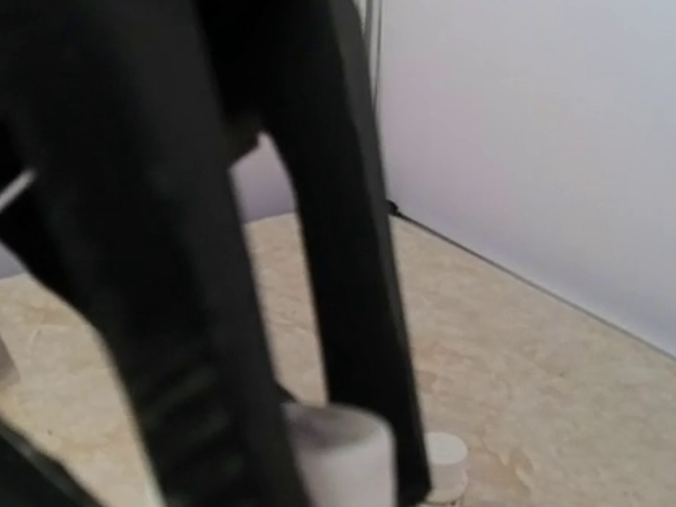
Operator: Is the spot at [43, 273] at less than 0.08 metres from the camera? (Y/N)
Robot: N.
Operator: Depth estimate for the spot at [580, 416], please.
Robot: 0.57 metres.
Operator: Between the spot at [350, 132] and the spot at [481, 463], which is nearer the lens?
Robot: The spot at [350, 132].
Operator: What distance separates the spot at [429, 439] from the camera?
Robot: 0.44 metres.
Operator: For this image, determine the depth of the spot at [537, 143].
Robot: 0.78 metres.
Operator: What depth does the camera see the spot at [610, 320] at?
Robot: 0.75 metres.
